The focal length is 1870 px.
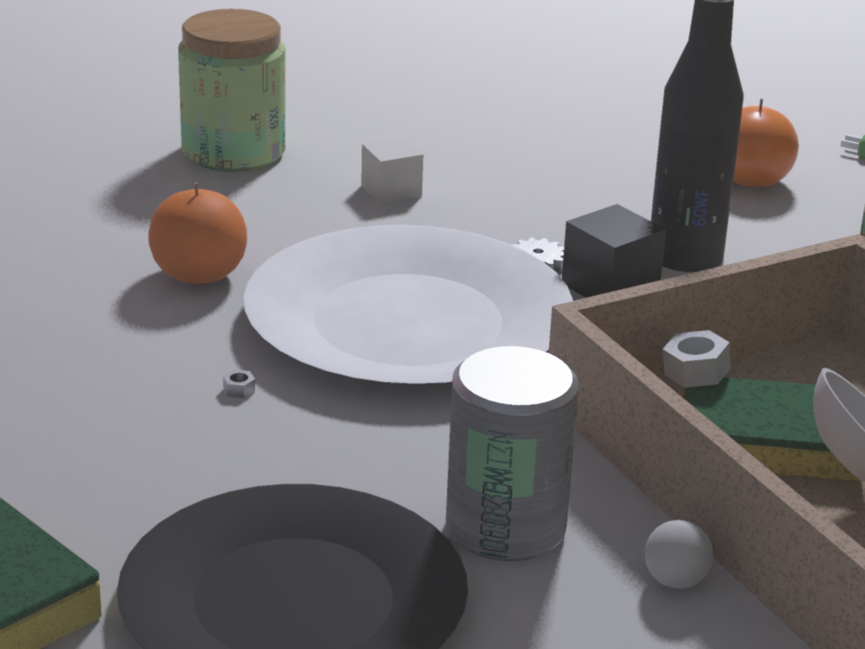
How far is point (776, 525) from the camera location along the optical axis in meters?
1.062

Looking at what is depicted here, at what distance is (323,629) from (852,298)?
513mm

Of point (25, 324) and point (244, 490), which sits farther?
point (25, 324)

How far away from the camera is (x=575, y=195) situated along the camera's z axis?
1.568 m

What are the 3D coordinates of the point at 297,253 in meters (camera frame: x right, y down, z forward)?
(-0.102, -0.054, 1.419)

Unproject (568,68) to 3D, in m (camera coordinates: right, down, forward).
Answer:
(0.133, -0.250, 1.821)

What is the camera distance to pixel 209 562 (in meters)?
1.099

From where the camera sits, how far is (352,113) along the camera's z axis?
1.704m

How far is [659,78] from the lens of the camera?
5.925ft

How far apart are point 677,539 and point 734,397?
0.592 feet

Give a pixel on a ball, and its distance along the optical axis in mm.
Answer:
[678,554], 1077 mm

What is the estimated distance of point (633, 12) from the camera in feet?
6.451

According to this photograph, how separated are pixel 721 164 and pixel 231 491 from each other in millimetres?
487

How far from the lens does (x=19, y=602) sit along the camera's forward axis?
101.6 centimetres

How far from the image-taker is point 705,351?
126.2cm

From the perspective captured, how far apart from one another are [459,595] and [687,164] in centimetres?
47.6

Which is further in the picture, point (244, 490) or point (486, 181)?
point (486, 181)
